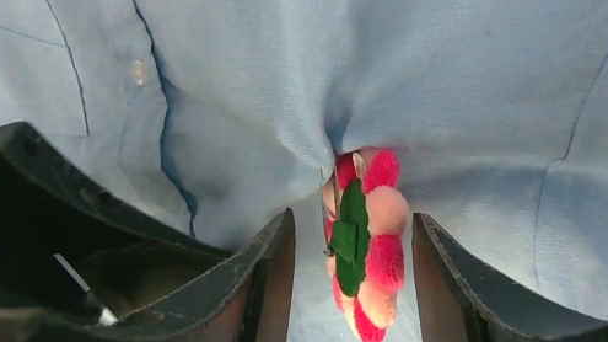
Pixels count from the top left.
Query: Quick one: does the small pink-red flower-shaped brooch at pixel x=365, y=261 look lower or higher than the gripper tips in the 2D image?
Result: lower
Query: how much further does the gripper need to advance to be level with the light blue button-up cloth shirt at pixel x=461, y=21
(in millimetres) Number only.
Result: 49
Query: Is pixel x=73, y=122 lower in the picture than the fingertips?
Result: nope
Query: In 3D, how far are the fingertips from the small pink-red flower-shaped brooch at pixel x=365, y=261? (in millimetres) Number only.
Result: 15
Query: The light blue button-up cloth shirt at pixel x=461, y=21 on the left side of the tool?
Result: nope
